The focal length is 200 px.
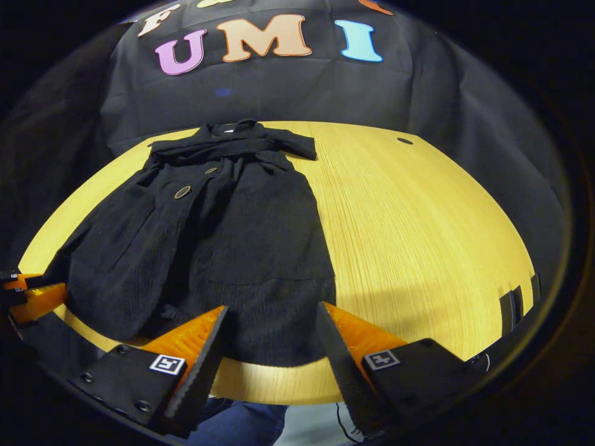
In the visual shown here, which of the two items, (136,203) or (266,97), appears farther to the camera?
(266,97)

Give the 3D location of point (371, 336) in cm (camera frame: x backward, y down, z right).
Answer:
(-9.3, 6.9, 4.5)

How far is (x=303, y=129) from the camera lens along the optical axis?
0.56 metres

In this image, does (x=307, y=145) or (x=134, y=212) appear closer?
(x=134, y=212)

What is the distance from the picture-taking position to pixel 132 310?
0.11 meters

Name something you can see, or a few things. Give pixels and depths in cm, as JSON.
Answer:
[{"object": "table", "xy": [419, 235], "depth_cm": 22.2}, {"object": "coat", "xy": [221, 248], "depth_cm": 18.5}]

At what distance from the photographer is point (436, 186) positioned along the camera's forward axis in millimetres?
340

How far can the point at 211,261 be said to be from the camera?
17.3cm

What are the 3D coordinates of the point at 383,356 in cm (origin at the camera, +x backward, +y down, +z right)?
(-6.5, 6.4, 4.2)

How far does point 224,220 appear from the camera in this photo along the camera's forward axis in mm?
217

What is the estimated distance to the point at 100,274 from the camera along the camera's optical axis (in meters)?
0.13

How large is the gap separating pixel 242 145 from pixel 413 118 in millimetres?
773

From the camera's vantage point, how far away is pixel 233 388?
90 millimetres

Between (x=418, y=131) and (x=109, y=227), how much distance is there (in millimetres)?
1050

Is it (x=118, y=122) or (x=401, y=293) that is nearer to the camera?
(x=401, y=293)

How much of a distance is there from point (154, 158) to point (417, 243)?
1.558 feet

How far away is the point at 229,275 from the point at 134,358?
0.12 metres

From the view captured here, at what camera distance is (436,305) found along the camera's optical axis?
14.9 cm
